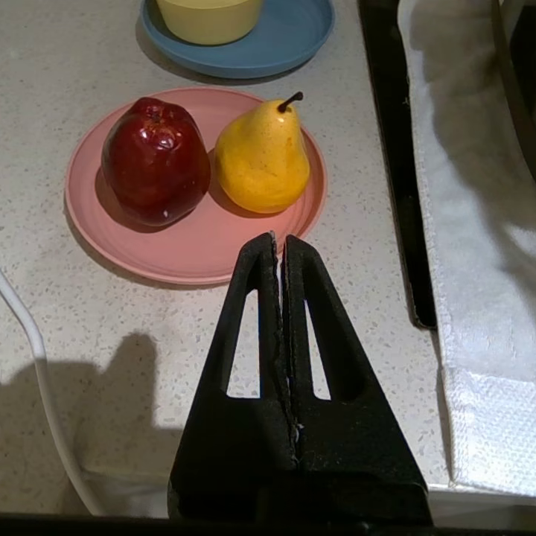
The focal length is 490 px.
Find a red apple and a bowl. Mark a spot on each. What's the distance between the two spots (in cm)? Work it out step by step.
Red apple: at (156, 168), depth ≈ 31.6 cm
Bowl: at (190, 23), depth ≈ 46.5 cm
Difference in the image plane ≈ 17.3 cm
Depth difference = 46.5 - 31.6 = 14.9 cm
Distance = √(difference in the image plane² + depth difference²) = √(17.3² + 14.9²) = 22.8 cm
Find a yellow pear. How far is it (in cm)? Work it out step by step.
Location: (263, 166)
Opposite edges: (256, 107), (267, 213)
Span in the image = √((267 - 256)² + (213 - 107)²) = 107 px
Physical span ≈ 7.7 cm
Distance = focal length × physical span / span in the image = 490 × 7.7 / 107 = 35.3 cm
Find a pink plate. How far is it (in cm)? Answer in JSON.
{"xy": [183, 254], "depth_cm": 35.7}
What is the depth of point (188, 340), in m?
0.326
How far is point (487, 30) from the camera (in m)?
0.479
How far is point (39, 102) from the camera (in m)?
0.447
